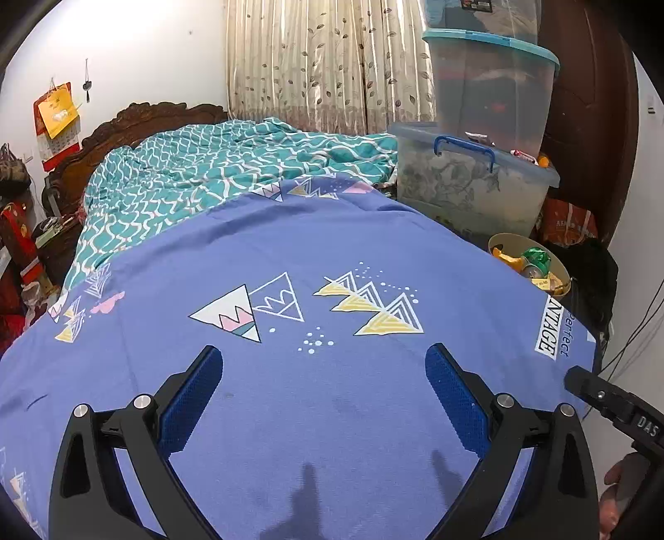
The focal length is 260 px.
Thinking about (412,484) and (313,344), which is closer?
(412,484)

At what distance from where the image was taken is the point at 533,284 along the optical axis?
1.045ft

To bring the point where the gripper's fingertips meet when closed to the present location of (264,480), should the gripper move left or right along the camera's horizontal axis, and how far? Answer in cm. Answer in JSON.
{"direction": "left", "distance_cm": 5.0}

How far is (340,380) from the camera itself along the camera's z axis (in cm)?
23.3

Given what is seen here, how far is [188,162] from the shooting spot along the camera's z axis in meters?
1.235

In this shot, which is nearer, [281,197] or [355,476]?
[355,476]

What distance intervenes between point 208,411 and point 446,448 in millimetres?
222

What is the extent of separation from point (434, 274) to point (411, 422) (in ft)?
0.739

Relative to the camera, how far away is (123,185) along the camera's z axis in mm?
1109

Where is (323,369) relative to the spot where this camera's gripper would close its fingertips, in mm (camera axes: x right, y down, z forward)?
(-2, 55, 113)

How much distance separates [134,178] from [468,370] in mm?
1795

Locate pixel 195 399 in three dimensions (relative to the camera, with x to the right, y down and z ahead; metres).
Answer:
(-0.049, 0.045, 0.080)

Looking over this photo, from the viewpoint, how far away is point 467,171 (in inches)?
19.79

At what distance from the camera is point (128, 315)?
0.304 m

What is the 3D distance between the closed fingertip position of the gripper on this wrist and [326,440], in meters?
0.116

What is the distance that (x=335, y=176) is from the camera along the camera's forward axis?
60.8 centimetres

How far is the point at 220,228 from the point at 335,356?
1.186ft

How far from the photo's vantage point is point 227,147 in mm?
1430

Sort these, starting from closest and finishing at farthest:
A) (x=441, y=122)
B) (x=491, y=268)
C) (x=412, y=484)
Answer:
(x=412, y=484), (x=491, y=268), (x=441, y=122)

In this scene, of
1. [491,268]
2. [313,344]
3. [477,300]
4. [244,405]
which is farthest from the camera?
[491,268]

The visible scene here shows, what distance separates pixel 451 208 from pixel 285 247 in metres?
0.448

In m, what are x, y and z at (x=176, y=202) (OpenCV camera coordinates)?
(-0.520, -0.270, 0.752)

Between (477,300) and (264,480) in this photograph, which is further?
(477,300)

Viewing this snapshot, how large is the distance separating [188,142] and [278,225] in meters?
1.703

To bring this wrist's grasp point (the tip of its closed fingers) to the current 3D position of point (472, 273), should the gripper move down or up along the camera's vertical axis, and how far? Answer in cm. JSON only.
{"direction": "up", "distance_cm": 4.4}

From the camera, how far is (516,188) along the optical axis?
43.4 centimetres

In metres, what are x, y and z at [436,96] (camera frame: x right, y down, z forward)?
(0.292, -0.482, 0.498)
